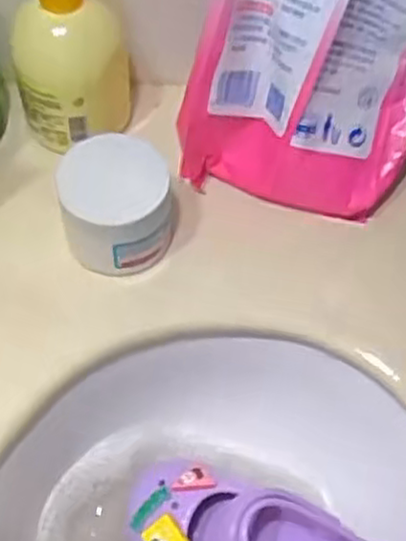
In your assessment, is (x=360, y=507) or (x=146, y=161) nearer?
(x=146, y=161)

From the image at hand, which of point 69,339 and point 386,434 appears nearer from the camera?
point 69,339

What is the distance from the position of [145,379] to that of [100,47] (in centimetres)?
25.1

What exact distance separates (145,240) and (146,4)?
194 mm

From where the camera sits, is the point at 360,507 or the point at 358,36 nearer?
the point at 358,36

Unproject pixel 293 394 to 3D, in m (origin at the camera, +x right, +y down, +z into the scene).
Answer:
(0.073, 0.101, 0.580)

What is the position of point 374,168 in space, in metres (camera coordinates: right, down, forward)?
(0.127, -0.074, 0.564)

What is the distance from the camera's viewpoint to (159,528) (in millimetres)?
509

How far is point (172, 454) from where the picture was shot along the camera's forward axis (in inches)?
22.96

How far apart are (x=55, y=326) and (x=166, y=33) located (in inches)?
9.98

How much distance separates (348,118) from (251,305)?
0.493ft

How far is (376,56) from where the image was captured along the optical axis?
53.8cm

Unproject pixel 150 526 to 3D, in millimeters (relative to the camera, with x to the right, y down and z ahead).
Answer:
(-39, 189, 517)

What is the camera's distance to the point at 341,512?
0.584 metres

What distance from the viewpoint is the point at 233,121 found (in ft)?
1.796

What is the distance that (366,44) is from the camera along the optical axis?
1.747ft

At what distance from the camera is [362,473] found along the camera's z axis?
1.907 ft

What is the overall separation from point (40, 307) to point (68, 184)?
9.5 centimetres

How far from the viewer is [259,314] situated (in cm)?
53.3

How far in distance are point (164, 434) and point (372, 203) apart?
24.4 centimetres

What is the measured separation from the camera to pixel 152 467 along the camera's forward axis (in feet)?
1.861
